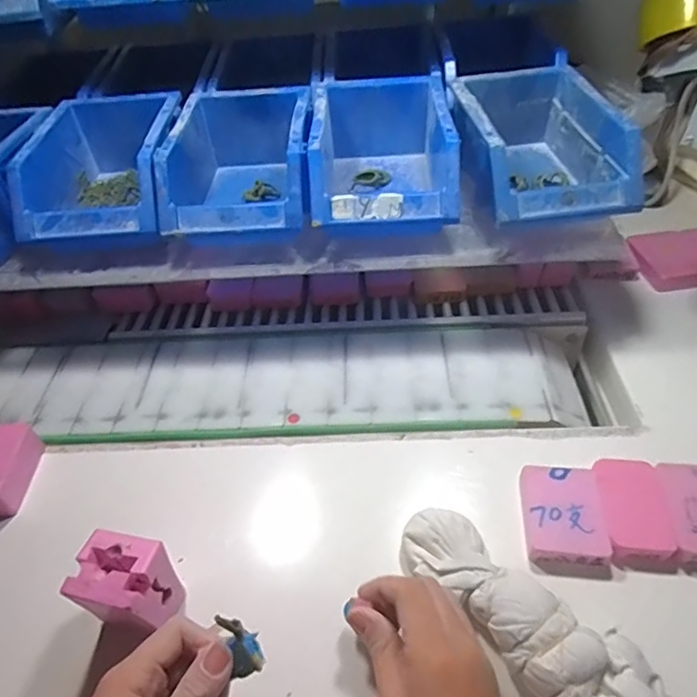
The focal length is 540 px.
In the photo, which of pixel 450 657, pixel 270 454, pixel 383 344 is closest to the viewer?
pixel 450 657

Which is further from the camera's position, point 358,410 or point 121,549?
point 358,410

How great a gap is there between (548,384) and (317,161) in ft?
0.931

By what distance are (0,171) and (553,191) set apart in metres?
0.465

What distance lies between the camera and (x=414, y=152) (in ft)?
1.880

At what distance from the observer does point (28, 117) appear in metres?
0.515

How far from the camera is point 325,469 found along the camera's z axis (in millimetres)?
846

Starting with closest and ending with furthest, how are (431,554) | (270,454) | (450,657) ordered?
(450,657) < (431,554) < (270,454)

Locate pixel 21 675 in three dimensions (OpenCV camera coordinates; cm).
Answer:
(-21.3, 21.3, 35.4)

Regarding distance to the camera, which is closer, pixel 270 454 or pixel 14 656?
pixel 14 656

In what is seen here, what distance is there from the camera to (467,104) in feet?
1.588

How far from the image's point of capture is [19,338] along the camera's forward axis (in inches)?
22.63

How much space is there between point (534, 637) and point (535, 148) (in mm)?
457

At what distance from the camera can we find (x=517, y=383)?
492mm

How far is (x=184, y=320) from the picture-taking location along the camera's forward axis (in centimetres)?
58.8

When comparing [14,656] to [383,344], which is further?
[383,344]

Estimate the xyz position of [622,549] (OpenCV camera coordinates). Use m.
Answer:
(0.188, 0.138, 0.373)

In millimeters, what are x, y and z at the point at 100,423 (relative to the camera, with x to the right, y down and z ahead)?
(-222, 67, 487)

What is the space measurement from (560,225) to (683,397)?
200 mm

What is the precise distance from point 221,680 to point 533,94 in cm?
55.5

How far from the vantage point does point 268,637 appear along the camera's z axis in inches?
32.56

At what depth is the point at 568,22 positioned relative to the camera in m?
0.823

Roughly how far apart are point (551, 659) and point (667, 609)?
0.109 m
